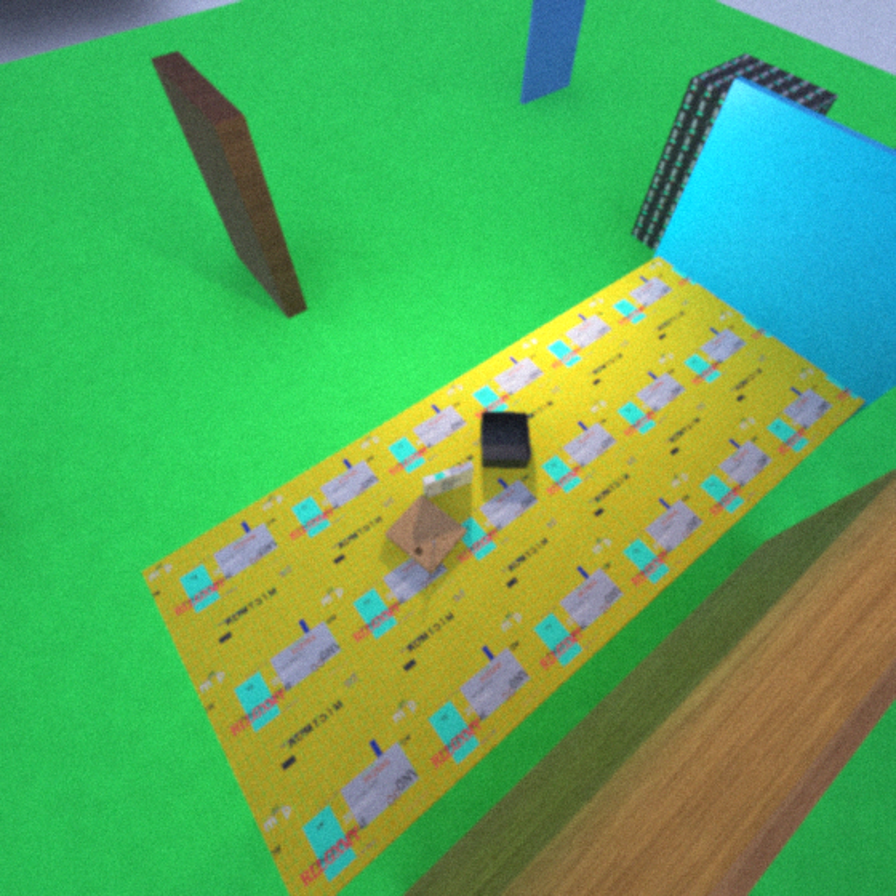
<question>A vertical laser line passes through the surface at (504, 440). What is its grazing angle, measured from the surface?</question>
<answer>90°</answer>
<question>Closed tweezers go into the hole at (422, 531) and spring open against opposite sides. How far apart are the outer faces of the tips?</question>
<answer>3.8 centimeters</answer>
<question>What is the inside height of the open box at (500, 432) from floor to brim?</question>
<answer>3.8 centimeters</answer>
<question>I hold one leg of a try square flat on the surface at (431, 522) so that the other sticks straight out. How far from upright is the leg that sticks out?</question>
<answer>4°</answer>
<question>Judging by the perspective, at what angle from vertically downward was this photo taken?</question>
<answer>29°</answer>
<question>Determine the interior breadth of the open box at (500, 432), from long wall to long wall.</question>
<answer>9.6 centimeters</answer>
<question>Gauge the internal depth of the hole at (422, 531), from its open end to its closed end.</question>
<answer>0.3 centimeters</answer>
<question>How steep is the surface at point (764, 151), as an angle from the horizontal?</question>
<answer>90°</answer>
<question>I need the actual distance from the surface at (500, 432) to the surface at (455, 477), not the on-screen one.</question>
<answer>17.3 centimeters</answer>
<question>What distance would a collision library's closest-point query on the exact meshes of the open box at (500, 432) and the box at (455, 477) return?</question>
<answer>3.6 centimeters</answer>
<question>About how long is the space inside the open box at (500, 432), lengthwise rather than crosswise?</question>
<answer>11.2 centimeters</answer>
